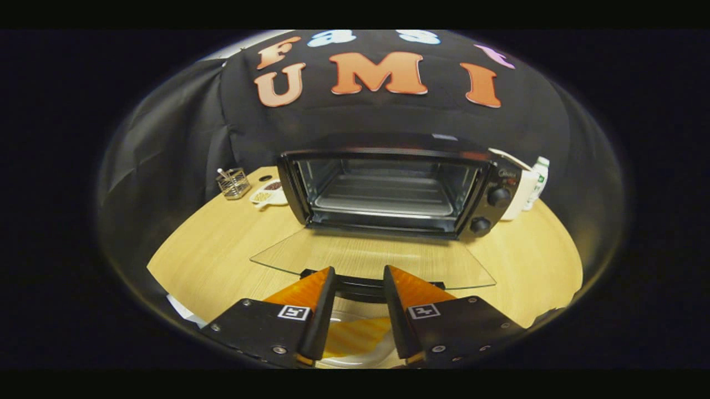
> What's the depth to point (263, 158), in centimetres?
Point (263, 158) lies at roughly 83.4 cm from the camera.
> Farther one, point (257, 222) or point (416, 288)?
Depth comparison of point (257, 222) and point (416, 288): the farther is point (257, 222).
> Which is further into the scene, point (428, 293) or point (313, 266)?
Between point (428, 293) and point (313, 266), the greater distance from the camera belongs to point (313, 266).
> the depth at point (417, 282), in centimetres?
The distance from the camera to point (417, 282) is 10.4 cm.
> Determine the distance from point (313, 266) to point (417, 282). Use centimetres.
distance from point (313, 266) to point (417, 282) is roughly 23.3 cm
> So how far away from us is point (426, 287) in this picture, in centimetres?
Point (426, 287) sits 9.3 cm from the camera.
